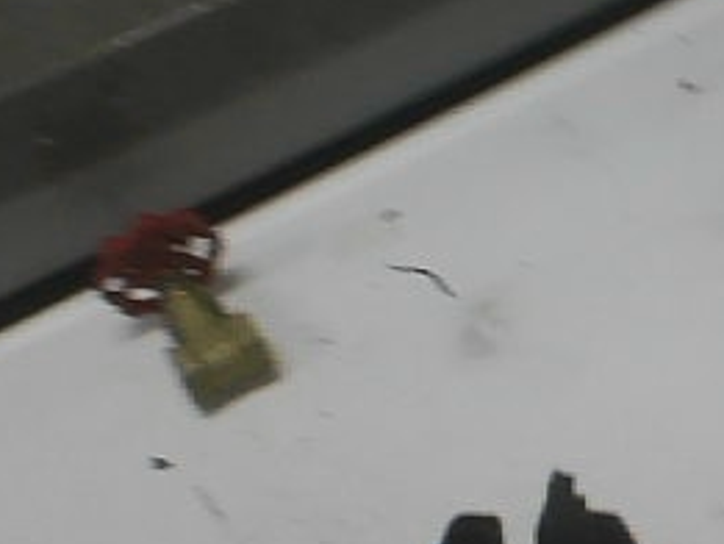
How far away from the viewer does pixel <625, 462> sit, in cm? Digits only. 44.8
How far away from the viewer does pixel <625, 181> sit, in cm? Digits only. 55.5
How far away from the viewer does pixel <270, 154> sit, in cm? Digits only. 60.3
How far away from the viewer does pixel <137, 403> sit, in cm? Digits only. 53.1
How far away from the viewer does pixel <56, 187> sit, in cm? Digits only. 56.7
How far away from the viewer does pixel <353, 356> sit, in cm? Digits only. 52.0
